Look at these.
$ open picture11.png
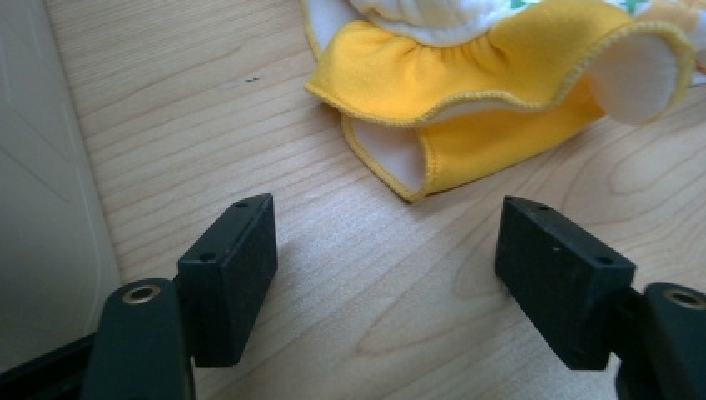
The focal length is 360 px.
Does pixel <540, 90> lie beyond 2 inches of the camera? yes
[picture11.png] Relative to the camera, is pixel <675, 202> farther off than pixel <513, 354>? yes
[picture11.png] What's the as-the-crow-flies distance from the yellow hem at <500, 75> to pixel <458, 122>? About 0.7 inches, straight-line.
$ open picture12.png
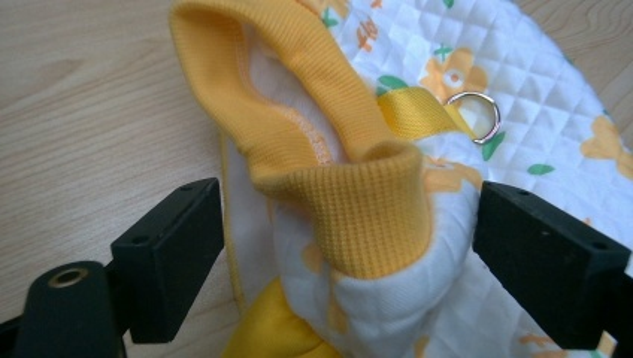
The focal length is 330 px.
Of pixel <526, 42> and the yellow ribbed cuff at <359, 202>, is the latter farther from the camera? no
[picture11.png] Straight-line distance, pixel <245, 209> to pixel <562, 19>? Roughly 3.3 inches in a straight line.
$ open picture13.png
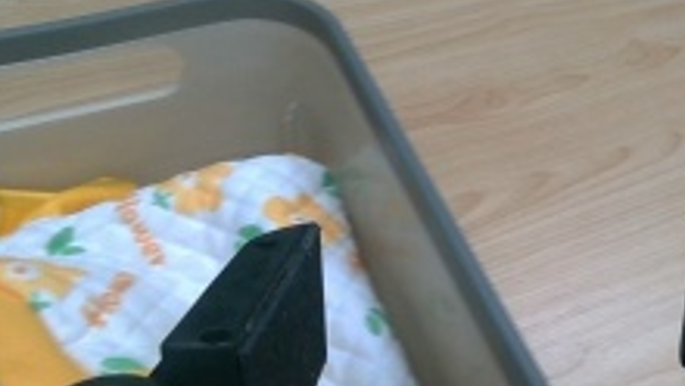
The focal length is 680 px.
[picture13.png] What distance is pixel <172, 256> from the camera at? Pixel <172, 256> sits about 9.9 inches away.
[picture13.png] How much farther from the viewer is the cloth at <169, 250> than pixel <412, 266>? That's about 1.4 inches.
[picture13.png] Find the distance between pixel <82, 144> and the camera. Roughly 11.1 inches from the viewpoint.
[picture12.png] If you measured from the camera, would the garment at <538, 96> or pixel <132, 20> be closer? Closer: the garment at <538, 96>
